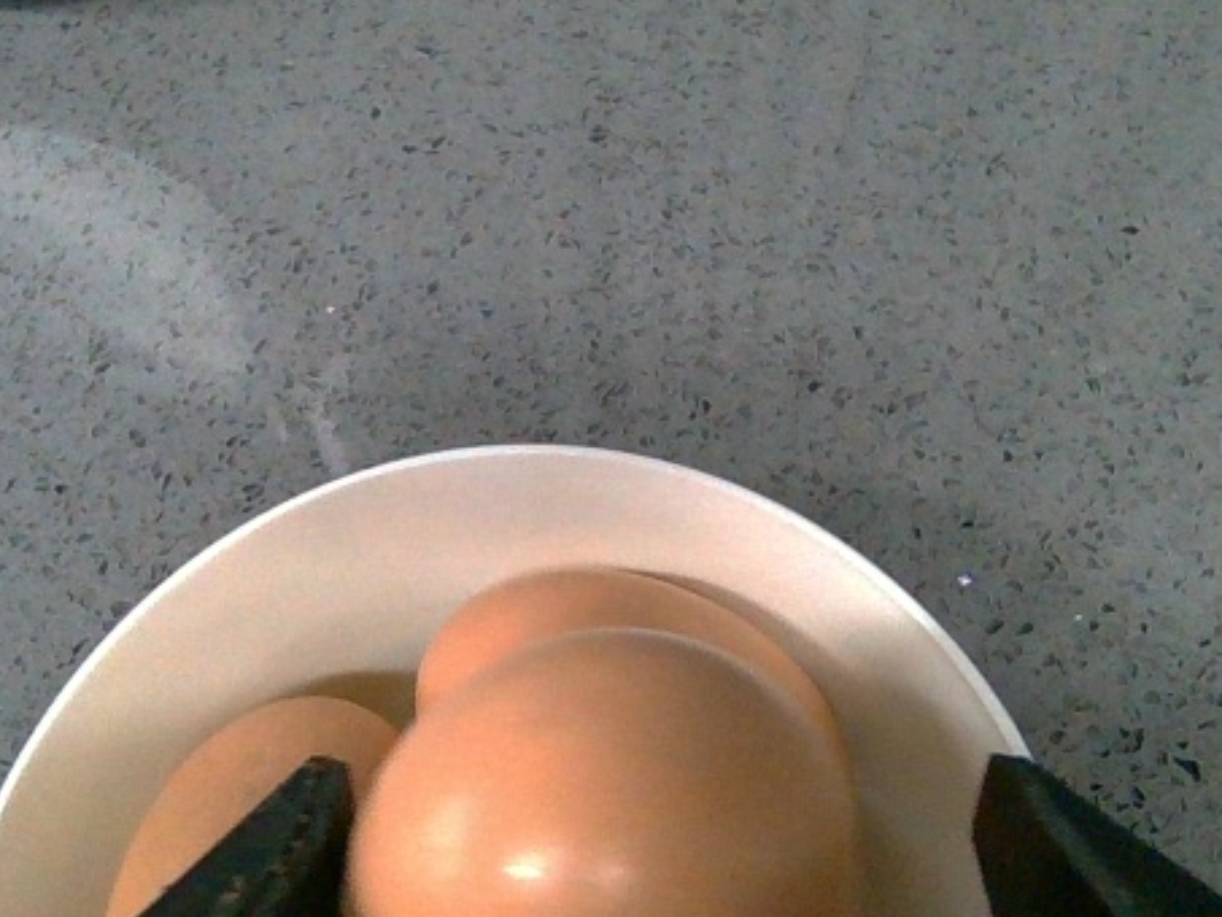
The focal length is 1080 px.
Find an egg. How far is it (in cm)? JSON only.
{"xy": [602, 891], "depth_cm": 8.1}
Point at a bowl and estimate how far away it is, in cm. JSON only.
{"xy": [327, 594], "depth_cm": 13.7}
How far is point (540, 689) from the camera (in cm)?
9.5
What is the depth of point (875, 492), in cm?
18.0
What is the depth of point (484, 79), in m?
0.239
